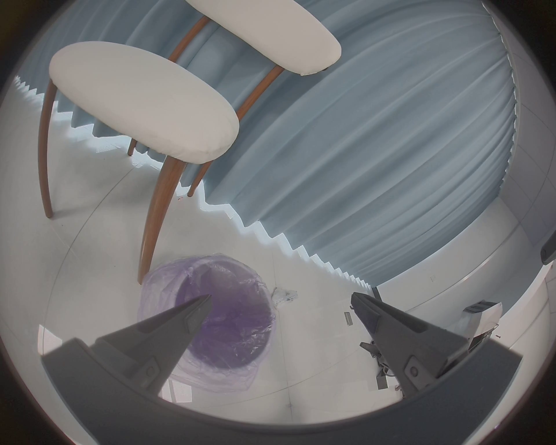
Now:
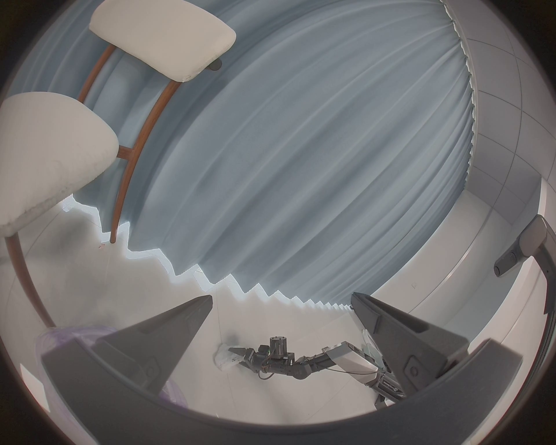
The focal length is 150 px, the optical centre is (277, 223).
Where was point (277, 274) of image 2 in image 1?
[320, 238]
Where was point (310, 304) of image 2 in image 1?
[338, 272]
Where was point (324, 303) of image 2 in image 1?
[349, 274]
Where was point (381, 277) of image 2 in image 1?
[403, 262]
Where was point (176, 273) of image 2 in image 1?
[245, 225]
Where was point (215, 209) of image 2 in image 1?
[293, 174]
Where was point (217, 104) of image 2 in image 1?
[311, 93]
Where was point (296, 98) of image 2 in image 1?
[367, 96]
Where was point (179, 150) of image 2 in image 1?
[276, 124]
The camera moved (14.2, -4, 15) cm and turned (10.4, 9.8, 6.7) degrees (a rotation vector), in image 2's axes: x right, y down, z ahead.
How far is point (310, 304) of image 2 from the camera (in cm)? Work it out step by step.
Match in image 1: (338, 272)
Lens distortion: too large to triangulate
Estimated depth ≈ 124.3 cm
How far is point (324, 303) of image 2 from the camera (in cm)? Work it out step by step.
Match in image 1: (349, 274)
Lens distortion: too large to triangulate
Estimated depth ≈ 136.9 cm
